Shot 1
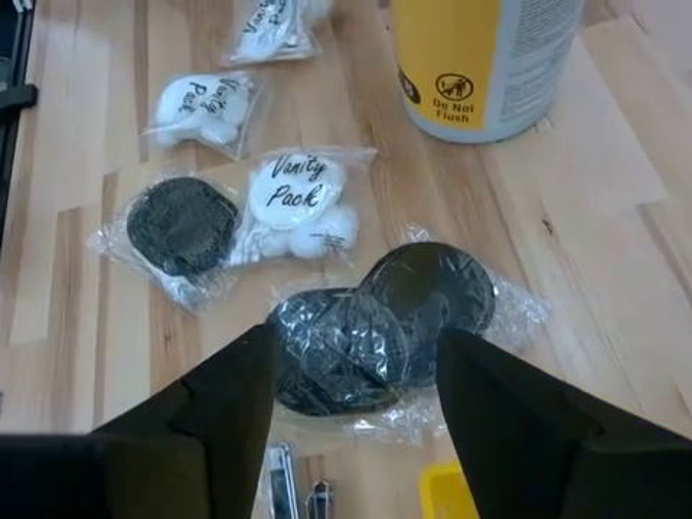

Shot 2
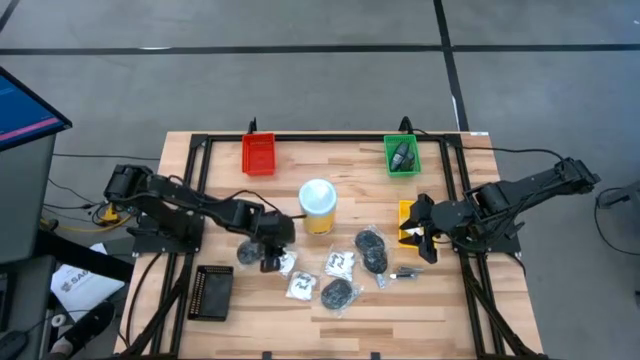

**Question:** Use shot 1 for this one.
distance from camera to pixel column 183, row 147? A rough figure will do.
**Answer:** About 39 cm.

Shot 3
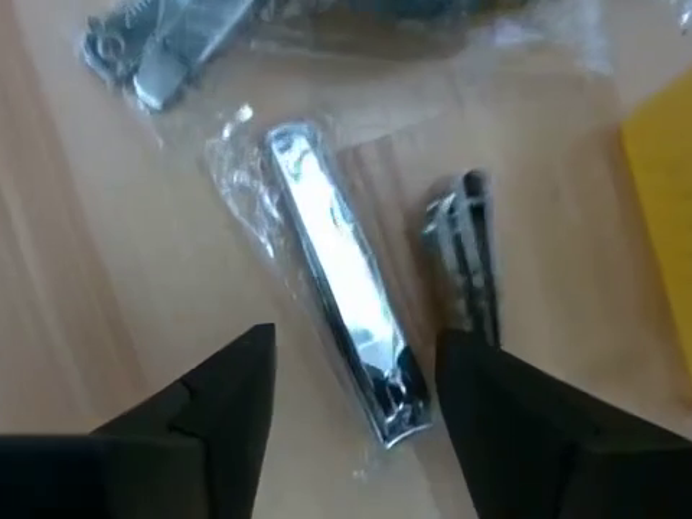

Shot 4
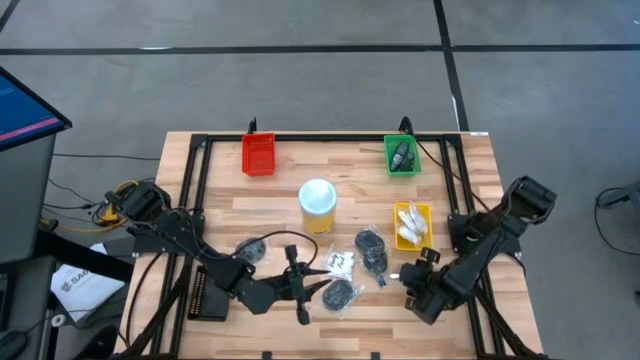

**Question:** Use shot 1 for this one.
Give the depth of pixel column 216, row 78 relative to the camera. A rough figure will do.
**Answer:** About 39 cm.

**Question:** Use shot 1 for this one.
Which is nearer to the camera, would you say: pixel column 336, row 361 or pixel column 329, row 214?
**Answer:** Pixel column 336, row 361.

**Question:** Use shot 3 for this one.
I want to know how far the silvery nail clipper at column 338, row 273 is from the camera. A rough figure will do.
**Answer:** About 11 cm.

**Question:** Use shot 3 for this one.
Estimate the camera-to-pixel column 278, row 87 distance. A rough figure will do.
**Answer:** About 11 cm.

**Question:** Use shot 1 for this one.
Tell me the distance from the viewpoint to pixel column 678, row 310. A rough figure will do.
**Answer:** About 27 cm.

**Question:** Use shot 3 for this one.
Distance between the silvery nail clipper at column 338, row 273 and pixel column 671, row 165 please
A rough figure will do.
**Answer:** About 8 cm.

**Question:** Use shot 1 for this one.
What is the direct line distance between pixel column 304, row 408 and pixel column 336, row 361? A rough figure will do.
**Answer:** About 3 cm.

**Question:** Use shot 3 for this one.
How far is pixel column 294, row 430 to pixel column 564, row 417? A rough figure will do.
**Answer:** About 7 cm.

